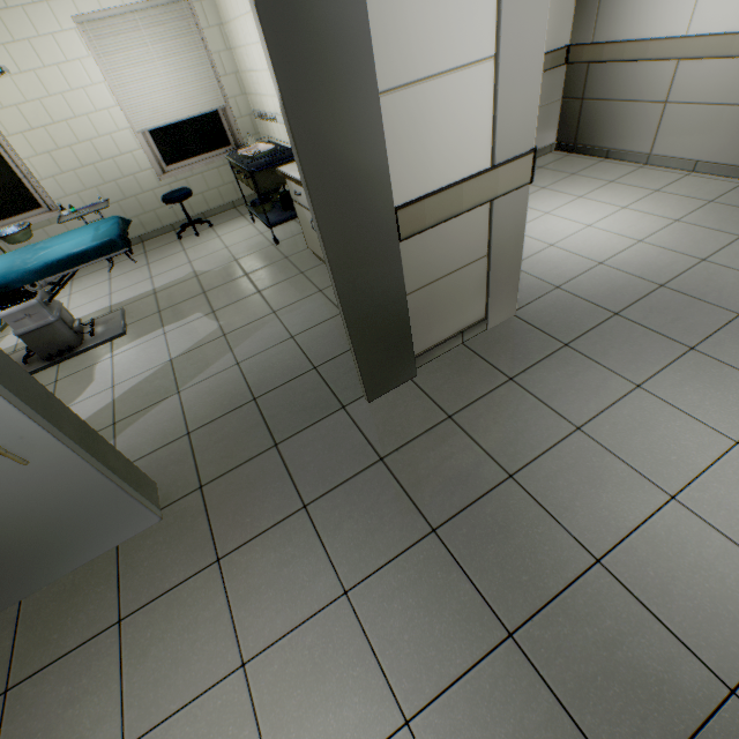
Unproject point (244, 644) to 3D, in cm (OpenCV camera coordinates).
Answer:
(-55, 121, 162)

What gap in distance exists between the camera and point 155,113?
494 cm

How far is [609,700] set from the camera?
130 centimetres

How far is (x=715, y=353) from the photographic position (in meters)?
2.26

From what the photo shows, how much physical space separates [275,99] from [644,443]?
5.17m

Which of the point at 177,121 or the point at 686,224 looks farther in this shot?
the point at 177,121

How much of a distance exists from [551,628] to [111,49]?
687cm

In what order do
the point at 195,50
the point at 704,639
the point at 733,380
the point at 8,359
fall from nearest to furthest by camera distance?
the point at 704,639
the point at 8,359
the point at 733,380
the point at 195,50

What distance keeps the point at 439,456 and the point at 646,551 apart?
0.99 metres

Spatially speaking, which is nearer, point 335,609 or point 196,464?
point 335,609

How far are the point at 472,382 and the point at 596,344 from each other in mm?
882

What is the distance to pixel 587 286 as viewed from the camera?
2939mm

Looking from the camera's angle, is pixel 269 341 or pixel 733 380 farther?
pixel 269 341

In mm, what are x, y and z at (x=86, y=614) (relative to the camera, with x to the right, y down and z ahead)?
(-1411, 1221, 1839)

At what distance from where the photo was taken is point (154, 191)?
5418 mm

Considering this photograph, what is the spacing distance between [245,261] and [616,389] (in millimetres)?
4014

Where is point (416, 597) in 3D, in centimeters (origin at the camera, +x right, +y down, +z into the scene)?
(21, 101, 163)

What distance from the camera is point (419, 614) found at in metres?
1.58

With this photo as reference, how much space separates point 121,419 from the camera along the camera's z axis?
2.84m

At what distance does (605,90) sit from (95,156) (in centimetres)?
646

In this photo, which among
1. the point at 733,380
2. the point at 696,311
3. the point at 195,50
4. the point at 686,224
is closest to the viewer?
the point at 733,380

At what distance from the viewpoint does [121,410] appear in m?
2.91

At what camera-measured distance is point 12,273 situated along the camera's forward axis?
3.02 meters
